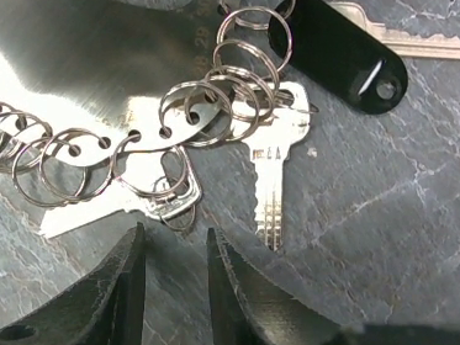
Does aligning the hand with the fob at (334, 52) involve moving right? Yes.
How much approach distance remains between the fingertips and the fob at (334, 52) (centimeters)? That'd be 4.6cm.
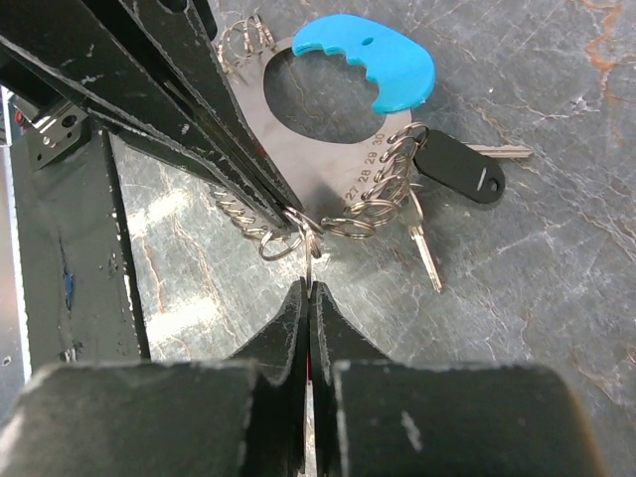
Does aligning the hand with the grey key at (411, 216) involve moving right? Yes.
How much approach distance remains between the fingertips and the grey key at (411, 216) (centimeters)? That'd be 4.8cm.
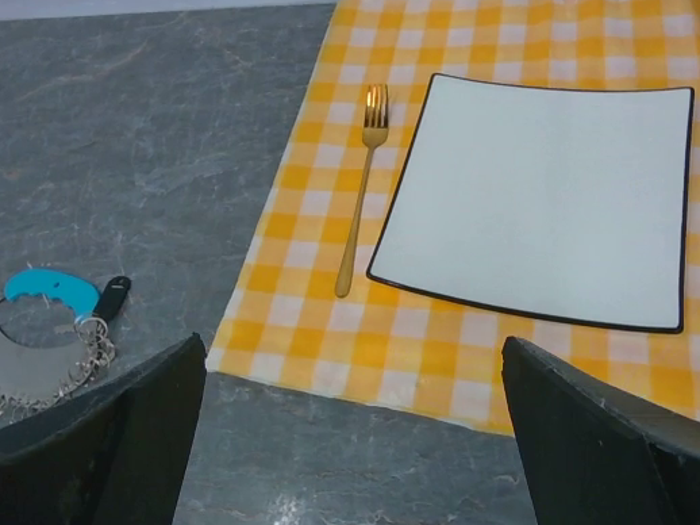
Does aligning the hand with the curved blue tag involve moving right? No.
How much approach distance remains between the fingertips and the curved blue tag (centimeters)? That'd be 22.4cm.
